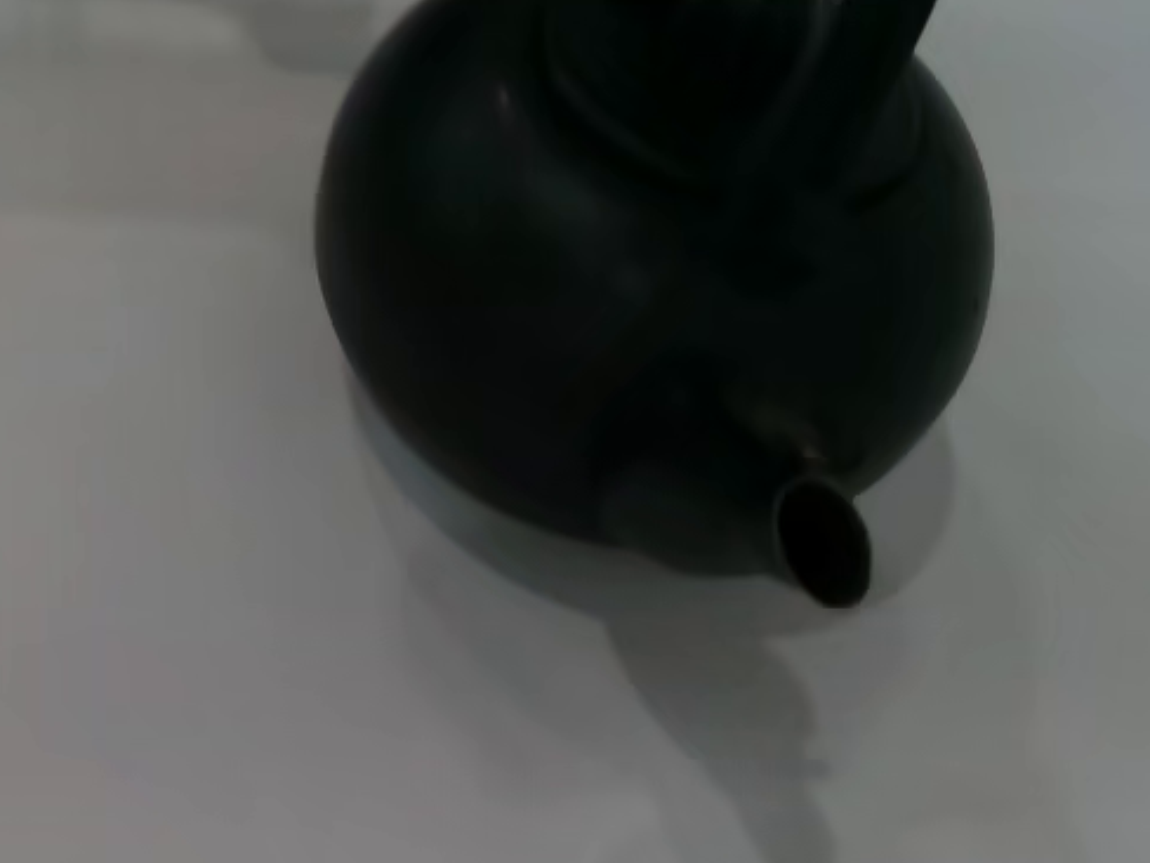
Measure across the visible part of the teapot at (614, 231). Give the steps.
Real size ~ 12.9 cm
Edge pixels: (316, 231), (990, 231)
Size in the image = 990 - 316 = 674 px
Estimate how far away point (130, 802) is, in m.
0.246
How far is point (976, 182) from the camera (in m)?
0.271
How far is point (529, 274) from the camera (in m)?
0.246
